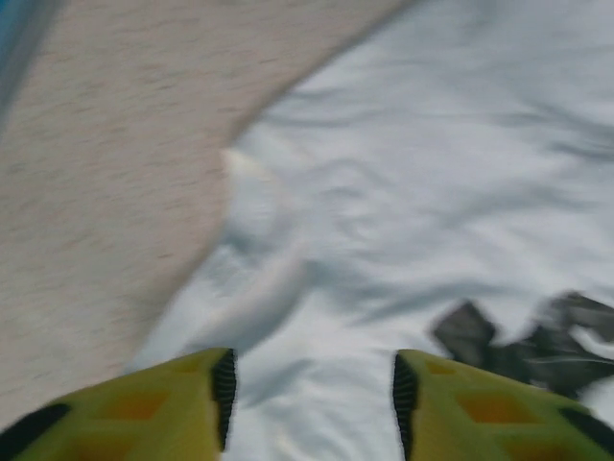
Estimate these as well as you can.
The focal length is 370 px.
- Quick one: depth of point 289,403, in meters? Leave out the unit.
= 0.247
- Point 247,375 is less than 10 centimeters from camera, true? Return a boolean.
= False
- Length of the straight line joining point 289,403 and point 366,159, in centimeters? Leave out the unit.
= 16.7
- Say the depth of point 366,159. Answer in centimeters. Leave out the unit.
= 23.5
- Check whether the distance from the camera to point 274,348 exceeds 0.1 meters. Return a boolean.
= True
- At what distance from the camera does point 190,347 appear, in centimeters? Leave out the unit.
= 24.5
